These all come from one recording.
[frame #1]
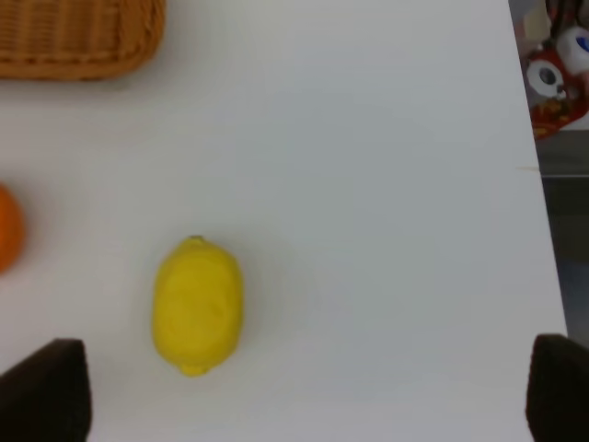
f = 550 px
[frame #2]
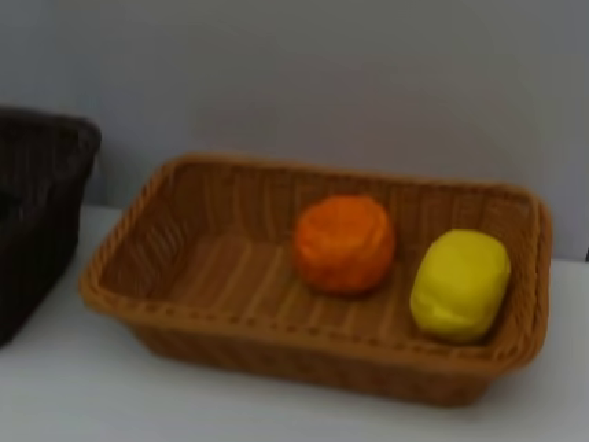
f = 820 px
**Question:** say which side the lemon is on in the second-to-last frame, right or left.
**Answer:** left

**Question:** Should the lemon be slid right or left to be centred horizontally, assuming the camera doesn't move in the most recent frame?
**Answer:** left

